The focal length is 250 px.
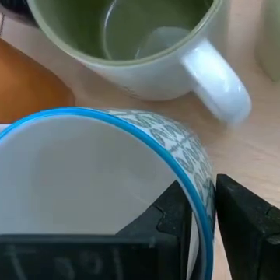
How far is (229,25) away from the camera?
0.592 feet

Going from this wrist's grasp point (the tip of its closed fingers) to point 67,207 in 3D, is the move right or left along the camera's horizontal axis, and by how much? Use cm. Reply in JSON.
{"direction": "left", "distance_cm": 6.0}

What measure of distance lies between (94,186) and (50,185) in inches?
0.74

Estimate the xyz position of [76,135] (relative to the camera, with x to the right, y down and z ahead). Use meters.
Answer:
(-0.025, -0.002, 0.108)

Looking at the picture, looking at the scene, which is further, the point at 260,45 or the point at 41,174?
the point at 260,45

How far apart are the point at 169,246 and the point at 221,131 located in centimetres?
15.1

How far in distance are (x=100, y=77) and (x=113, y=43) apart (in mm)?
29

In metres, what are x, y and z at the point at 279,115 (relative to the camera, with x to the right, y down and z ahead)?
(0.103, -0.018, 0.173)

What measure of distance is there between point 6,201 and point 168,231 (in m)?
0.079

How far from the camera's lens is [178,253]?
0.188 ft

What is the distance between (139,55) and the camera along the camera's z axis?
0.651ft

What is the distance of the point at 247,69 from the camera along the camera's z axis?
17.8 cm

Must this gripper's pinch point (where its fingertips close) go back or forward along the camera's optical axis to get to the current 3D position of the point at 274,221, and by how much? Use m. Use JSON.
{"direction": "back", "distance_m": 0.047}

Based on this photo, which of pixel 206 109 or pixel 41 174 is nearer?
pixel 41 174

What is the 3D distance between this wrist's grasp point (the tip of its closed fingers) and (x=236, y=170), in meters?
0.085

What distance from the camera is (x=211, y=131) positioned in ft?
0.610

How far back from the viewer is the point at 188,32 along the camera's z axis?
18.8cm

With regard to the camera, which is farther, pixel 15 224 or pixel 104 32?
pixel 104 32

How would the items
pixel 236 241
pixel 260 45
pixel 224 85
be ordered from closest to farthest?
pixel 236 241
pixel 224 85
pixel 260 45

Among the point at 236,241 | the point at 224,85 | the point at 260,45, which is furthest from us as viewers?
the point at 260,45

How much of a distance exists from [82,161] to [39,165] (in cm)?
1.7

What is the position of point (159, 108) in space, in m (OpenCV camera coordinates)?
(0.015, -0.024, 0.196)

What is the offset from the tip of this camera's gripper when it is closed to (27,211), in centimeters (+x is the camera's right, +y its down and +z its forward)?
(-7.5, 1.2, 1.0)

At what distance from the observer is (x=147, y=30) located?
7.74 inches

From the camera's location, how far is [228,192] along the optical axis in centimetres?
8.1

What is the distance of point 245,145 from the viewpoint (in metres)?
0.178

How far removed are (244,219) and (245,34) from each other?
0.522 feet
